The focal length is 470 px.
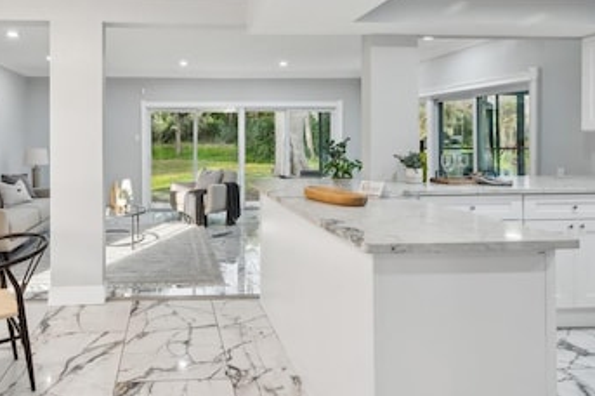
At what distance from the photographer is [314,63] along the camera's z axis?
7.32 meters

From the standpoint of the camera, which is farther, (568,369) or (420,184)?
(420,184)

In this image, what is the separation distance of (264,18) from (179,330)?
88.6 inches

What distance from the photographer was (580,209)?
3.73 m

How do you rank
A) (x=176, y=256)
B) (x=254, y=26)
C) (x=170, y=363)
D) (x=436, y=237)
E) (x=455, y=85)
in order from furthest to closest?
(x=455, y=85) > (x=176, y=256) > (x=254, y=26) > (x=170, y=363) > (x=436, y=237)

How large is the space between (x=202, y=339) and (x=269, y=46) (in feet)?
13.2

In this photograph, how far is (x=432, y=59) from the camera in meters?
6.84

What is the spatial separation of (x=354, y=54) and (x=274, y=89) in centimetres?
224

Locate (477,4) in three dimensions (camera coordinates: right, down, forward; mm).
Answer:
(1338, -1507, 3850)

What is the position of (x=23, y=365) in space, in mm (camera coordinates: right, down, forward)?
(-1559, 957, 2489)

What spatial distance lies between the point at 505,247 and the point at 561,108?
3.72 metres

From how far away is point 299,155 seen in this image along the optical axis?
8932 millimetres

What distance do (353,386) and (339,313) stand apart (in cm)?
26

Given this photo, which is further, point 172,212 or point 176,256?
point 172,212

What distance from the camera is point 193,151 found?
842 centimetres

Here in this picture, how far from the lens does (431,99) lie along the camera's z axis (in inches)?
275

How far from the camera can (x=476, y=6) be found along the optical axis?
3.84 meters

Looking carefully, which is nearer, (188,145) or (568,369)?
(568,369)

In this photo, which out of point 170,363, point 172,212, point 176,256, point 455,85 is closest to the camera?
point 170,363

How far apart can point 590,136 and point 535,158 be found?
57 centimetres

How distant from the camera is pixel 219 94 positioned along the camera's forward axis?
328 inches

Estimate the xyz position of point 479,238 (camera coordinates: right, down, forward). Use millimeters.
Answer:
(572, 122, 1725)

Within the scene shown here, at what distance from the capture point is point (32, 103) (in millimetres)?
7378
